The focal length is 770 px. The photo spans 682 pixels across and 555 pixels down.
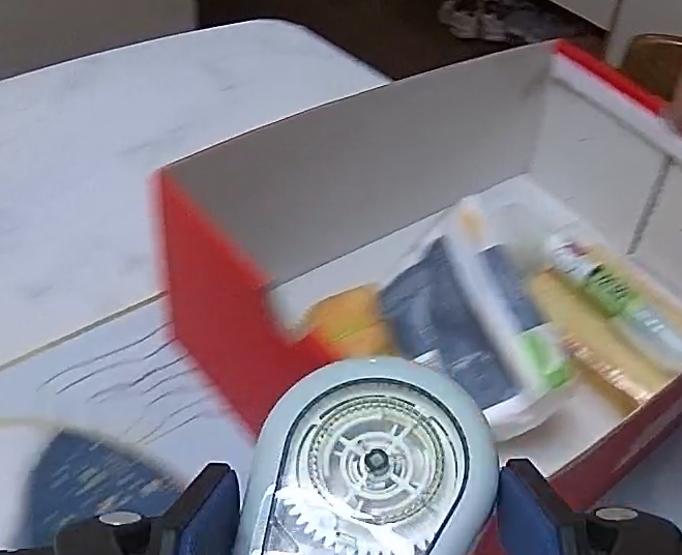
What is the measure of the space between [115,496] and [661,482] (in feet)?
0.89

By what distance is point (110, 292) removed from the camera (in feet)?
1.42

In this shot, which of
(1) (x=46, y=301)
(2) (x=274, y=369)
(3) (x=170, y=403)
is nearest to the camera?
(2) (x=274, y=369)

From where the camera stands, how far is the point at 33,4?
4.048ft

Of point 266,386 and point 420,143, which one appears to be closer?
point 266,386

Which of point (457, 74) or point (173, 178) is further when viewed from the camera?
point (457, 74)

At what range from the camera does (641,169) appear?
17.75 inches

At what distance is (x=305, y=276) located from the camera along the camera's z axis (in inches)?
17.64

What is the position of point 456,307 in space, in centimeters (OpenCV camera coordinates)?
(5.6, 1.4, 37.5)

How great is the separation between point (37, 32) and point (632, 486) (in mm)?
1270

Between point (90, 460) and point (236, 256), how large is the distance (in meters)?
0.14

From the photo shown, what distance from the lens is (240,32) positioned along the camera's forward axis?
26.45 inches

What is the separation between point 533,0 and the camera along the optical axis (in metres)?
2.39

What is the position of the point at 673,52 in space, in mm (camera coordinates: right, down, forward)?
(332, -229, 707)

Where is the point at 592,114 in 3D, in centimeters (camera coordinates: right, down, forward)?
(15.9, -10.4, 46.7)

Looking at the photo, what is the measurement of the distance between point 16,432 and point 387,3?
2412 millimetres

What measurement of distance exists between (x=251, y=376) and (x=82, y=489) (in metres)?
0.10

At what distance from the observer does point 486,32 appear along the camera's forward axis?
2.34 meters

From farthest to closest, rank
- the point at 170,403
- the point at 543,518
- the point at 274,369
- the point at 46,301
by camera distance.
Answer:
the point at 46,301
the point at 170,403
the point at 274,369
the point at 543,518

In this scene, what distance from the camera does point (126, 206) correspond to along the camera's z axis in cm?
48.7

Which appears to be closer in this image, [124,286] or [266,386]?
[266,386]

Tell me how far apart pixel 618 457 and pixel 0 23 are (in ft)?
4.17

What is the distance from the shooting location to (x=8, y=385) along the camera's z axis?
0.38m
